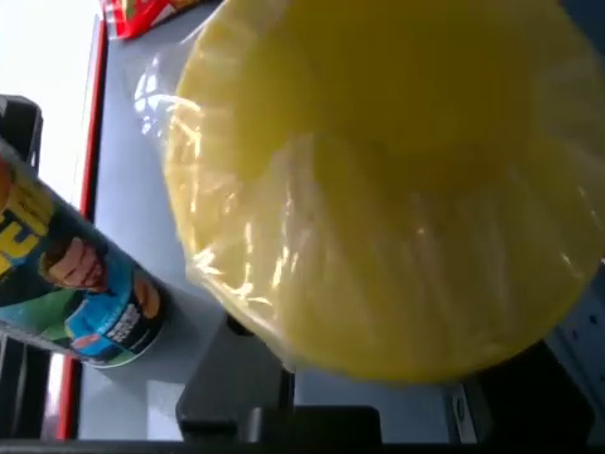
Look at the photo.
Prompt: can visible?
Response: yes

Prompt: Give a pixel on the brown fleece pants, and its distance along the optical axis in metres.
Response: not found

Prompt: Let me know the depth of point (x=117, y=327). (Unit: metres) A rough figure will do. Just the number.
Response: 0.24

